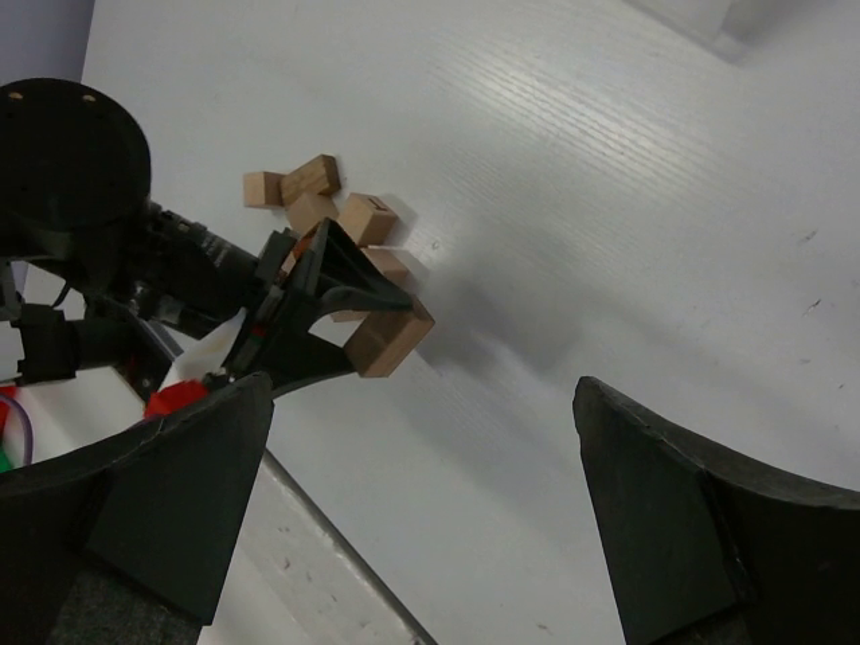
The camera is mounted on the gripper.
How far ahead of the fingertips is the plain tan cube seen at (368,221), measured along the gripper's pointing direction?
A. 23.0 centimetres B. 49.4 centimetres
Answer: A.
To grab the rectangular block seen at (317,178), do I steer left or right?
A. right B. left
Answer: B.
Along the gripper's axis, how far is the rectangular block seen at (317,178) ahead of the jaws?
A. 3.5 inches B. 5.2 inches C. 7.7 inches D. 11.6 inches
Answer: D.
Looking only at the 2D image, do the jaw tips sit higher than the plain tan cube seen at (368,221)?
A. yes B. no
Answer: B.
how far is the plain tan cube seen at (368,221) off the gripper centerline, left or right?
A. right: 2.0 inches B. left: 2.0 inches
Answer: B.
